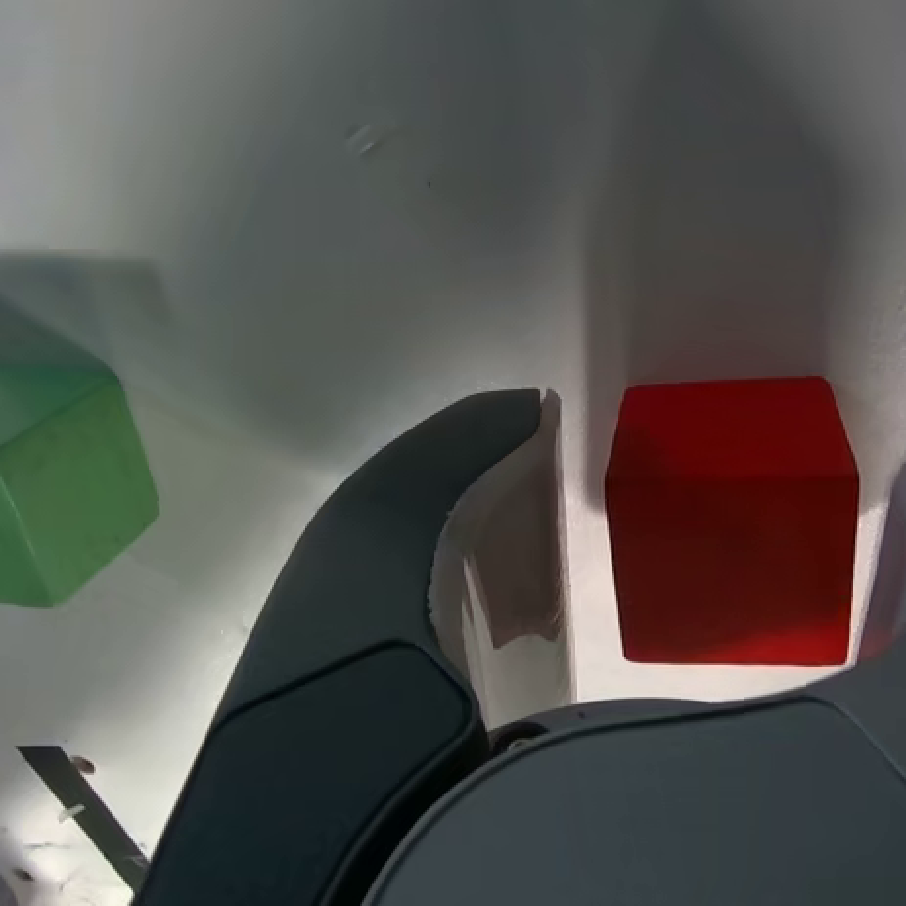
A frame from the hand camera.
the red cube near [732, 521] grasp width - 0.038 m
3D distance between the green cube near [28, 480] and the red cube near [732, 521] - 0.141 m
